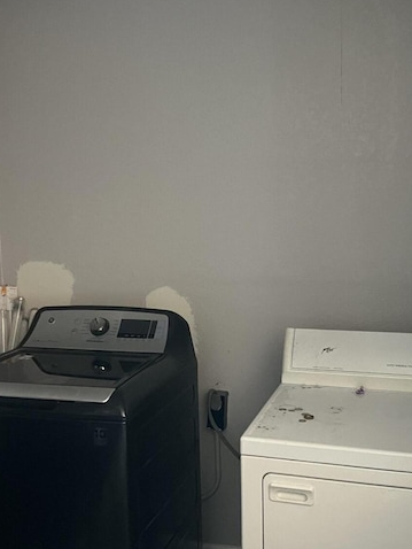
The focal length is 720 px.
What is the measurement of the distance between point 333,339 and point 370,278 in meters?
0.26

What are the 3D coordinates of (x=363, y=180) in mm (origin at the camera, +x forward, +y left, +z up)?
(2236, -483, 288)

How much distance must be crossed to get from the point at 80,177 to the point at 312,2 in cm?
94

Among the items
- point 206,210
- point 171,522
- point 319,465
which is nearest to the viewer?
point 319,465

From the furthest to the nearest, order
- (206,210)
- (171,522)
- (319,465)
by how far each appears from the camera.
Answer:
1. (206,210)
2. (171,522)
3. (319,465)

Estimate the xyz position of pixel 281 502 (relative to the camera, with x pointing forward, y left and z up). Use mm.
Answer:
(1640, -173, -521)

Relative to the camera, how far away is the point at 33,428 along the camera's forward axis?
175 cm

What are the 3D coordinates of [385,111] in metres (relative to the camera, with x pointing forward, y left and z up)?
(2.20, -0.54, 0.49)

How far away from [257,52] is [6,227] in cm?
106

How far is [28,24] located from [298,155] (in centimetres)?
103

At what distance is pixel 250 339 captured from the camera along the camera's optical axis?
7.82 feet

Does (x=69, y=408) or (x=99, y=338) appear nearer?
(x=69, y=408)

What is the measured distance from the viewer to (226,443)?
96.3 inches

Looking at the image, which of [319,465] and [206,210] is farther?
[206,210]

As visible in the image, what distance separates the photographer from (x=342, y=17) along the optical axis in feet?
7.22

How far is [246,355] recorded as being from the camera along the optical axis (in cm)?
239

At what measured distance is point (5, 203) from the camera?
2.56 meters

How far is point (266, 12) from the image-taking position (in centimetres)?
226

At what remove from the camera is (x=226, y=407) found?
2420mm

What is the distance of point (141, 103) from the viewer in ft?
7.88

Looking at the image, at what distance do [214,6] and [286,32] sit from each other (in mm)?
251

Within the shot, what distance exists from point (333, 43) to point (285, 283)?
2.47 feet
